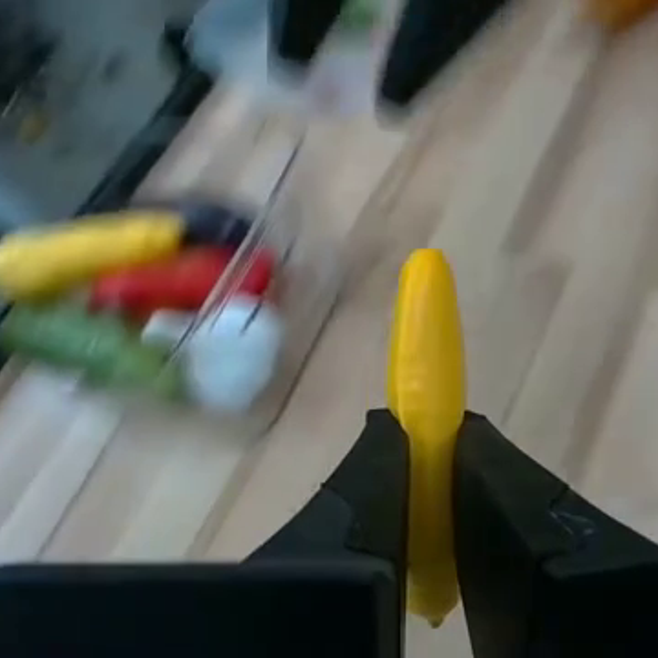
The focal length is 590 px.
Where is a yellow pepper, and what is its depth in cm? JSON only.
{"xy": [46, 258], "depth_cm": 36.5}
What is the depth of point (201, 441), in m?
0.354
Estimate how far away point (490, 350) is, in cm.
32.5
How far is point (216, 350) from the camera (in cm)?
32.0
